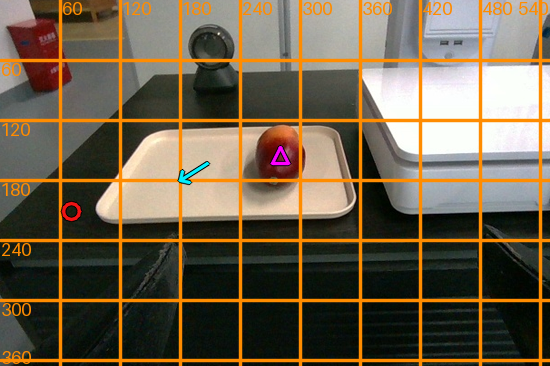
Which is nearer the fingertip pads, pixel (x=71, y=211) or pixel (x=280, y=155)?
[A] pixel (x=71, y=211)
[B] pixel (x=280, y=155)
B
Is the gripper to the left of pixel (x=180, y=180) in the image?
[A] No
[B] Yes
A
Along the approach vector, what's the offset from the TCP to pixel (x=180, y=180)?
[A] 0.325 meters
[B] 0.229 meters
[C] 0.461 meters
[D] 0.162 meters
A
